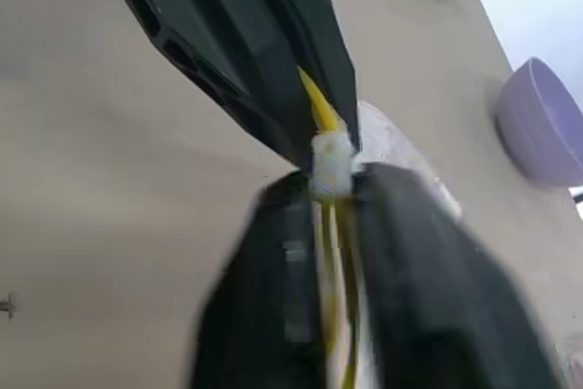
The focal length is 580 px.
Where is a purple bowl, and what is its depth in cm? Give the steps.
Location: (547, 134)
Edges: (512, 74), (575, 185)
Size in pixels = sqrt((575 - 512)**2 + (185 - 74)**2) = 128 px
Physical size ~ 10.6 cm
Depth = focal length * physical size / size in pixels = 580 * 10.6 / 128 = 48.0 cm
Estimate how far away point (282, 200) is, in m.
0.089
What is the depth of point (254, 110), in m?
0.110
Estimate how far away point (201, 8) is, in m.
0.108
